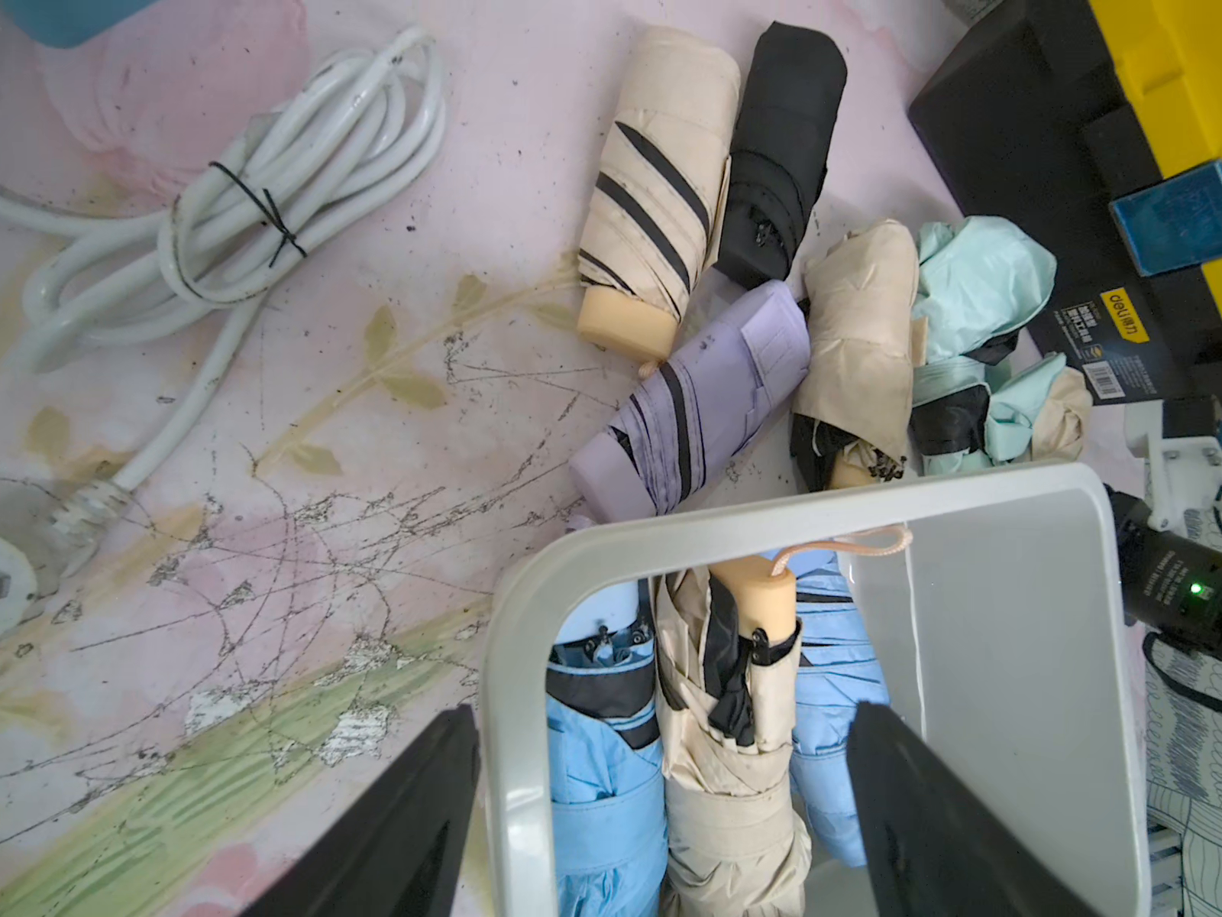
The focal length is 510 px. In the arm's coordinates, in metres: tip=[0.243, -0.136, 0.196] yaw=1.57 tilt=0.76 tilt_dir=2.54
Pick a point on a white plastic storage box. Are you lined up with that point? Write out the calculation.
White plastic storage box: pixel (992, 613)
Spot straight below the gripper: (491, 603)
Offset right in the image ~ 0.256 m
Offset up in the image ~ -0.011 m
Image right, in the arm's axes = (cos(yaw), sin(yaw)) = (cos(1.57), sin(1.57)) = (0.001, 1.000)
Image up, in the arm's axes = (-sin(yaw), cos(yaw)) = (-1.000, 0.001)
Move = offset right * image right + offset up * image up = 0.256 * (0.001, 1.000) + (-0.011) * (-1.000, 0.001) = (0.011, 0.256) m
Target = tip + move = (0.243, -0.136) + (0.011, 0.256) = (0.254, 0.120) m
Distance to move = sqrt(0.011**2 + 0.256**2) = 0.256 m
Lined up (within 0.02 m)? 0.256 >= 0.02, so no
